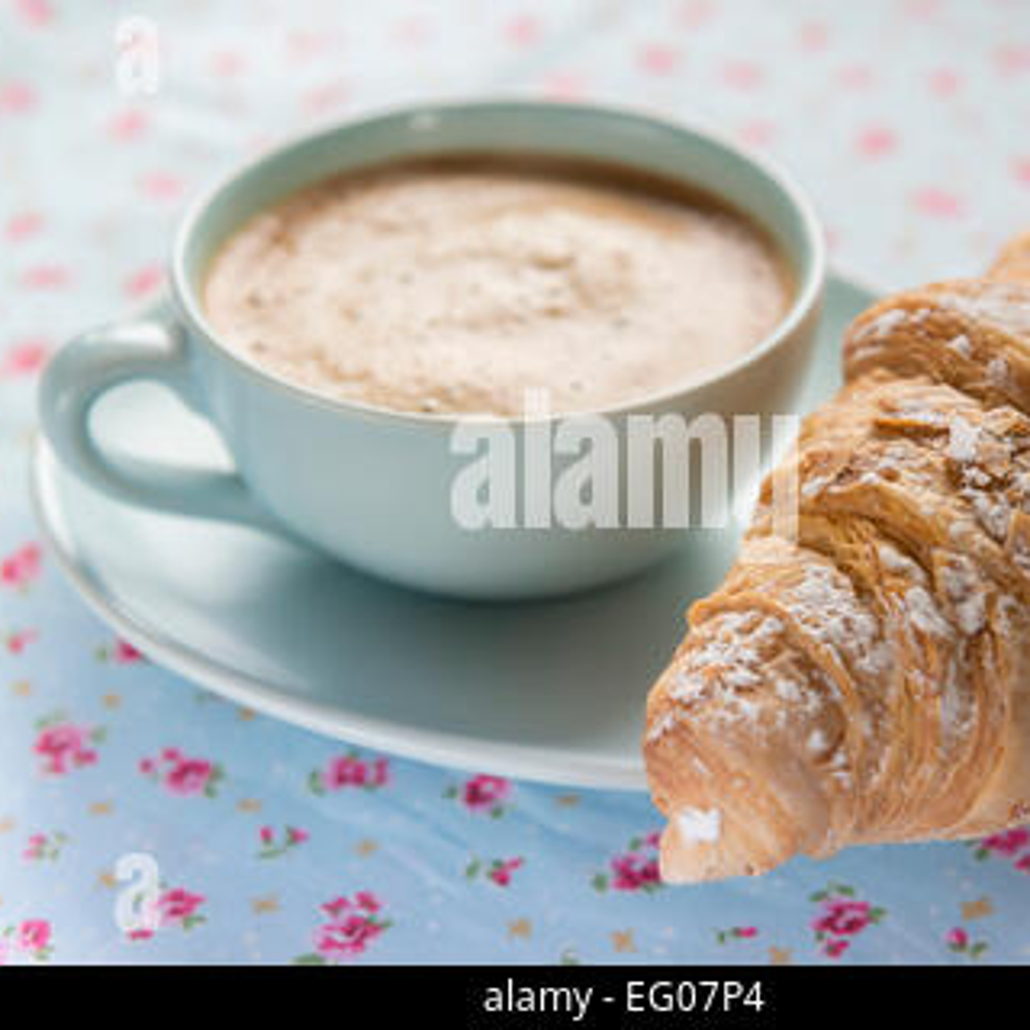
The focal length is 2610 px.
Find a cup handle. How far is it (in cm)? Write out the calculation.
Position in the image: (136, 474)
Edge pixels: (72, 342), (262, 529)
Apparent size = sqrt((262 - 72)^2 + (529 - 342)^2) = 267 px
True size: about 4.3 cm
Distance = focal length * true size / apparent size = 2610 * 4.3 / 267 = 42.0 cm
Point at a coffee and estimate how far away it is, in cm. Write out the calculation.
Position in the image: (494, 284)
Edge pixels: (204, 291), (790, 284)
Apparent size = sqrt((790 - 204)^2 + (291 - 284)^2) = 586 px
True size: about 9.8 cm
Distance = focal length * true size / apparent size = 2610 * 9.8 / 586 = 43.6 cm
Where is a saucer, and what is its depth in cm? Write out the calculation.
Position in the image: (374, 626)
Edge pixels: (53, 555), (671, 651)
Apparent size = sqrt((671 - 53)^2 + (651 - 555)^2) = 625 px
True size: about 9.9 cm
Distance = focal length * true size / apparent size = 2610 * 9.9 / 625 = 41.3 cm
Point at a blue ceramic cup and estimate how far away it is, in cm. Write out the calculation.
Position in the image: (381, 449)
Edge pixels: (65, 461), (819, 249)
Apparent size = sqrt((819 - 65)^2 + (461 - 249)^2) = 783 px
True size: about 12.5 cm
Distance = focal length * true size / apparent size = 2610 * 12.5 / 783 = 41.7 cm
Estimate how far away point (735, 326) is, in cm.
43.2
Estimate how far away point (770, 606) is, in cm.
36.2
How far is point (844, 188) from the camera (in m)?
0.576
